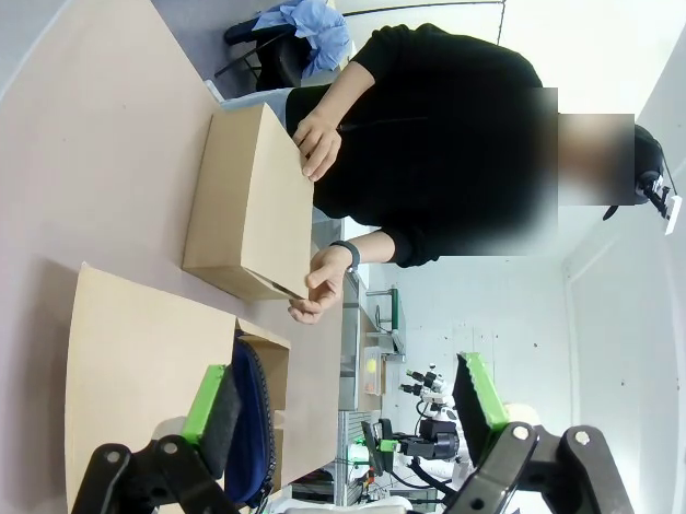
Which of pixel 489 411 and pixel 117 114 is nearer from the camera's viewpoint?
pixel 489 411

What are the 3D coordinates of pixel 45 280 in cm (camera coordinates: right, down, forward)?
(-24.2, 1.8, 25.9)

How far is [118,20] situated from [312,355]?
0.837 metres

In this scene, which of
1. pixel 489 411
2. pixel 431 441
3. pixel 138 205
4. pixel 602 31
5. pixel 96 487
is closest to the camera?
pixel 96 487

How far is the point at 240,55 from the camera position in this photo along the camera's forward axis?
2129 millimetres

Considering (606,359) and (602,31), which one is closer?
(602,31)

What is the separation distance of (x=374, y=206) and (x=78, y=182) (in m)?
0.655

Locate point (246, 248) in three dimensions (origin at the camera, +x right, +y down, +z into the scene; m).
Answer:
(-0.112, -0.010, 0.452)

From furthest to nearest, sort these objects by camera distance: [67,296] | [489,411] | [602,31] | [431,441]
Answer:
[602,31] → [431,441] → [67,296] → [489,411]

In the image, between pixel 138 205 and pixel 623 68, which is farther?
pixel 623 68

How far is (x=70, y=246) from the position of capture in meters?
0.288

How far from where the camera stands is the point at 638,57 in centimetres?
185.2

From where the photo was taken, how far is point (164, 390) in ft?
1.045

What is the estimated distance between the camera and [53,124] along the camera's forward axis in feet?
0.857

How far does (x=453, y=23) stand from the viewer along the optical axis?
2284 mm

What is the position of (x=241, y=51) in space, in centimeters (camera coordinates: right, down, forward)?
(-61.3, -124.4, 212.9)

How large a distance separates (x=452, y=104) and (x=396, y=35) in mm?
177

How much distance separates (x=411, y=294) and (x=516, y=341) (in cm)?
109.3

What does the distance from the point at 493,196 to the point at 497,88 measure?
0.219 metres

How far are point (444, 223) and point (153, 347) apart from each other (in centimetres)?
66.8

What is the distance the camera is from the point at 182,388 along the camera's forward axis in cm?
33.9

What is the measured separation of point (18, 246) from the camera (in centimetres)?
23.1

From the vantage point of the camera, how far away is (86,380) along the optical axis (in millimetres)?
246
